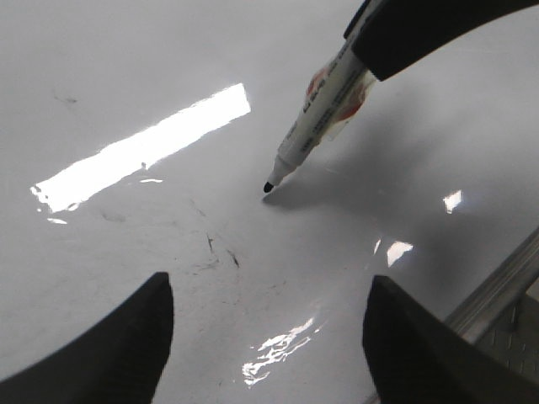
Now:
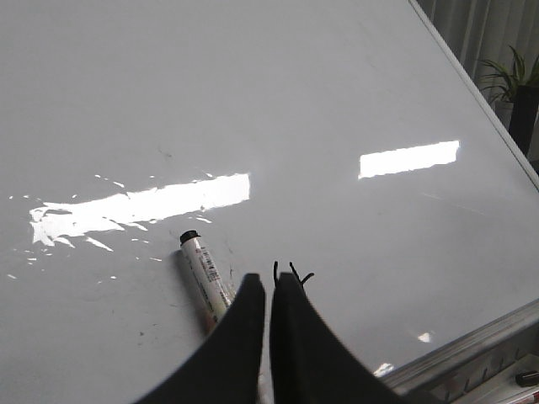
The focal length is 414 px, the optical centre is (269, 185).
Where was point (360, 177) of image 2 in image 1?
hidden
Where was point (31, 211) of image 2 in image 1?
out of view
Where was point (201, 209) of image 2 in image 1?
[143, 166]
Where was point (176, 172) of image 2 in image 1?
[90, 124]
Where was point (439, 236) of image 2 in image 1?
[480, 102]
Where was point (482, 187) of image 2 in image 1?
[520, 19]
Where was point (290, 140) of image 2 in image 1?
[249, 27]
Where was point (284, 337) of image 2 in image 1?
on the gripper
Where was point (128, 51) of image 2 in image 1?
out of view
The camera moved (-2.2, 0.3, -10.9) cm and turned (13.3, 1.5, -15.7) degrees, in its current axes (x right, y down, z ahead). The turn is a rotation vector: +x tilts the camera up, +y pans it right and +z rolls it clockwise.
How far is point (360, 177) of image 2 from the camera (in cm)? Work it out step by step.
In image 1: hidden, so can't triangulate
Depth ~ 42.9 cm
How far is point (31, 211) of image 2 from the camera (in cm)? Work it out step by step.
In image 1: out of view, so can't triangulate
Depth ~ 27.8 cm
